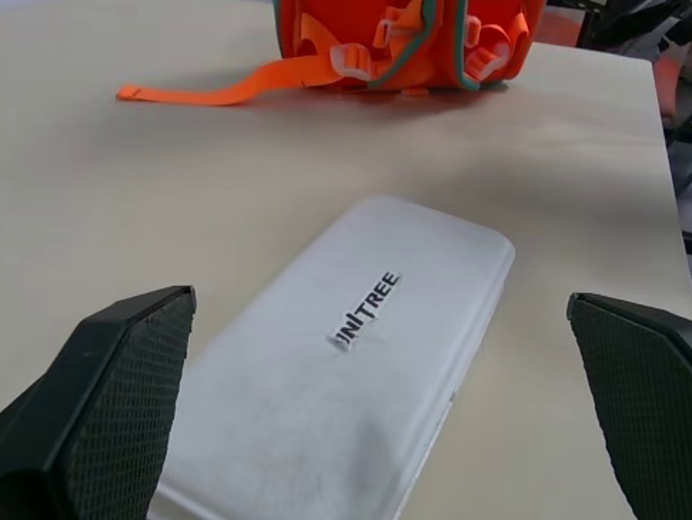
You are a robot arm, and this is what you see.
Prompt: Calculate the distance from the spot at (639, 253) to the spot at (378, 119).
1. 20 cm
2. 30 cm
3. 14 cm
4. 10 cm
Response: 1. 20 cm

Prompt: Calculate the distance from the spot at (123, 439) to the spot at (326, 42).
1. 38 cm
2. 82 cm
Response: 1. 38 cm

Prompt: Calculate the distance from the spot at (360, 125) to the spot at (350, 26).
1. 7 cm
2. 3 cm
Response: 1. 7 cm

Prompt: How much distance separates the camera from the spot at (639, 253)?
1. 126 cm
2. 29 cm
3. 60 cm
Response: 2. 29 cm

